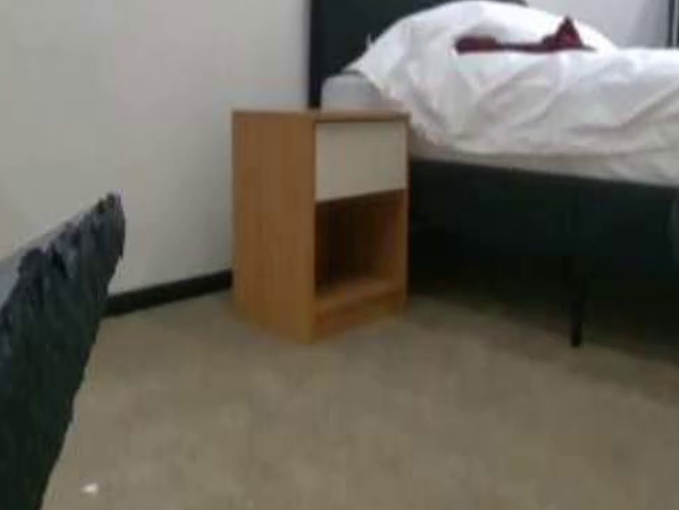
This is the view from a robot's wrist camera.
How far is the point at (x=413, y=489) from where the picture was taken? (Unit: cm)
113.1 cm
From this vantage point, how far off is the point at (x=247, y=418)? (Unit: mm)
1363 mm
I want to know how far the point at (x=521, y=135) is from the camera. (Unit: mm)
1820 mm
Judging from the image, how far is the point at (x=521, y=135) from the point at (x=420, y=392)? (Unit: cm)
65.4 cm
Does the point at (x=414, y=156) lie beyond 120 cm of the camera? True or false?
True
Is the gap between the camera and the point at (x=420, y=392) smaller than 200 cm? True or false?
True
